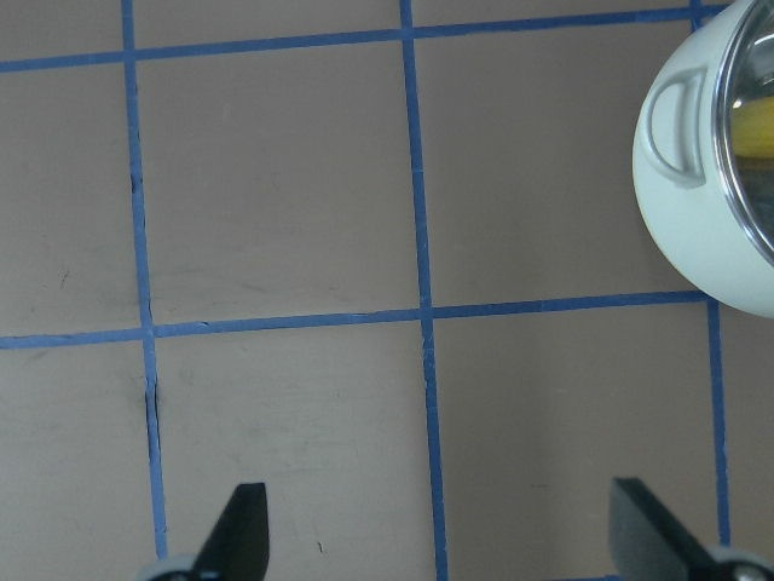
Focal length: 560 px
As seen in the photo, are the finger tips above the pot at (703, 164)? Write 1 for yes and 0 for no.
0.
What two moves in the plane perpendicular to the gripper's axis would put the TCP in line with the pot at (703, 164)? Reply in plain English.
Move 0.181 meters right and 0.117 meters up.
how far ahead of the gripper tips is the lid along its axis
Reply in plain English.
Around 0.256 meters to go.
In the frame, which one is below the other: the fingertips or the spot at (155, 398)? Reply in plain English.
In the frame, the fingertips are below the spot at (155, 398).
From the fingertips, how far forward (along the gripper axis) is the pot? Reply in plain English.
0.198 meters more.
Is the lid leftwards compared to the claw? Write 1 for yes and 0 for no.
0
